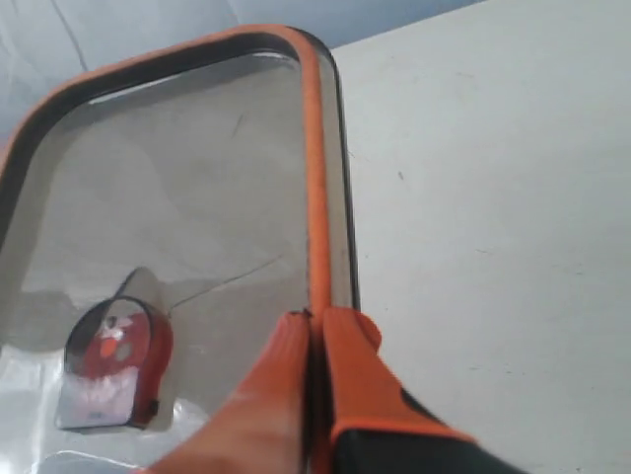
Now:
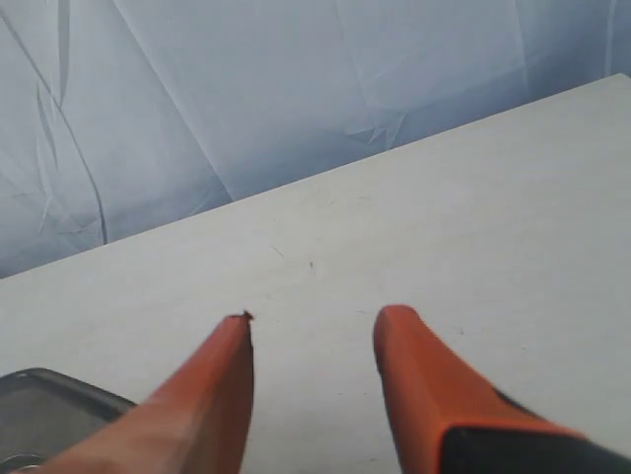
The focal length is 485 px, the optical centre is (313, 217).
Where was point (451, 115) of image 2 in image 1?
out of view
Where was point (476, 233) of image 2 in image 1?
out of view
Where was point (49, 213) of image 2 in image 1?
[20, 78]
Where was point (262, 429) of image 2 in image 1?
hidden
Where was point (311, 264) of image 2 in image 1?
[398, 173]
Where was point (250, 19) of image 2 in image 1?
out of view
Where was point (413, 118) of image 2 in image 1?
out of view
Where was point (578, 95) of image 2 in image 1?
out of view
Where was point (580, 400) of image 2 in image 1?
out of view
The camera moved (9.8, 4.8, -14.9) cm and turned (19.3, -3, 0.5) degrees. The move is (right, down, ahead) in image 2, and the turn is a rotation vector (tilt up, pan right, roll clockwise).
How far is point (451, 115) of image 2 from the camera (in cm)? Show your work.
Match in image 1: out of view, so can't triangulate
Depth by eye ≈ 70.8 cm
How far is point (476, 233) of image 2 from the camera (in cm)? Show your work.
Match in image 1: out of view, so can't triangulate
Depth by eye ≈ 50.3 cm
